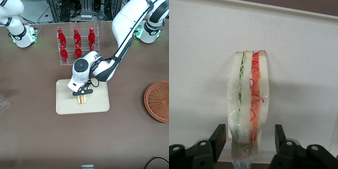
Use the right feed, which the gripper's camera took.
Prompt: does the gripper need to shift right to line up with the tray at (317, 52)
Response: yes

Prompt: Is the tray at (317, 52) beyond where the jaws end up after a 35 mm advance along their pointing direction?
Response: yes

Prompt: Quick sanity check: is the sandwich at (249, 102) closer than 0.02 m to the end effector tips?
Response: no

